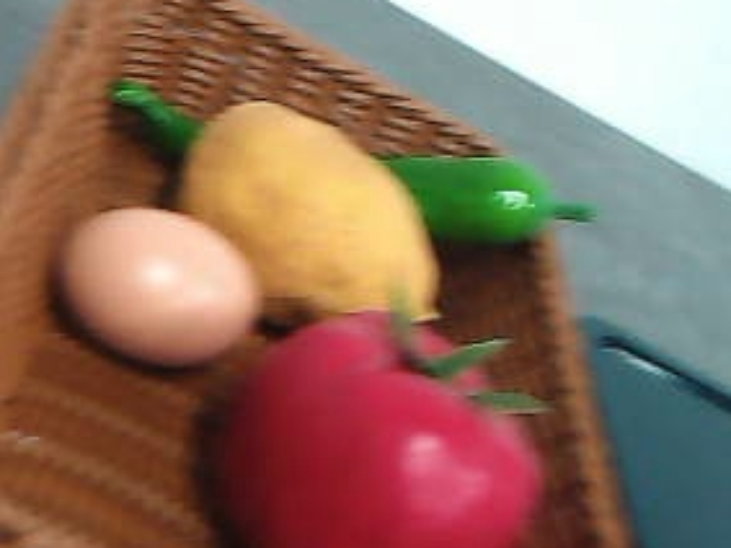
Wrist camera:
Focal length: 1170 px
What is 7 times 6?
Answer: It's 42.
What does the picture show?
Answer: A blurry view of a brown woven basket on a gray surface, holding a yellow lemon-like fruit, an egg, a red tomato-like item and something green and pepper-like.
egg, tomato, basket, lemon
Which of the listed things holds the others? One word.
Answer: Basket
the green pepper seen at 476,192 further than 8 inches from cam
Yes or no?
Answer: Yes
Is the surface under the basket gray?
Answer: Yes, it's gray.
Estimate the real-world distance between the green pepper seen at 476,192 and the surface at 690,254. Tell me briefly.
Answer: ~13.0 inches
